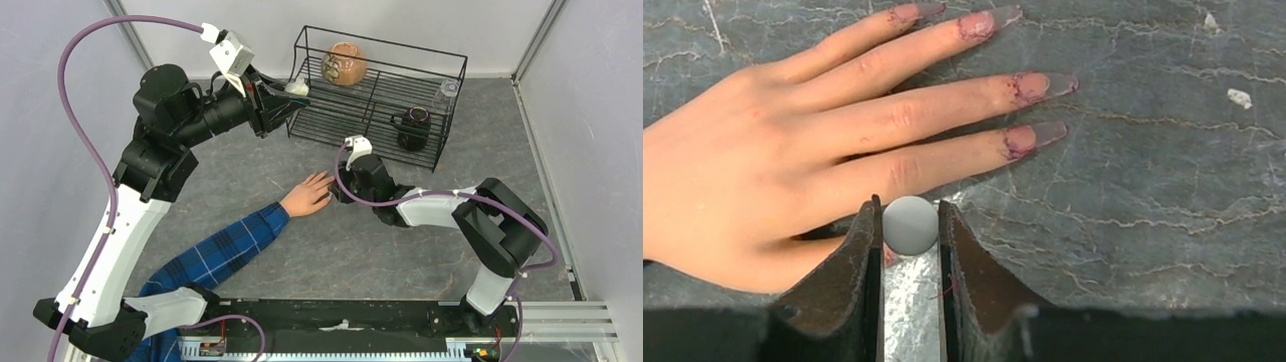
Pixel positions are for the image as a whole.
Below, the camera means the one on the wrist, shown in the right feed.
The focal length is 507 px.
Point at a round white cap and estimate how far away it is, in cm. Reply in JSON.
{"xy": [910, 219], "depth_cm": 13.2}
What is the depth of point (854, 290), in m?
0.085
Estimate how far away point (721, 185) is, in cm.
18.0
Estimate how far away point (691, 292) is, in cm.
22.9
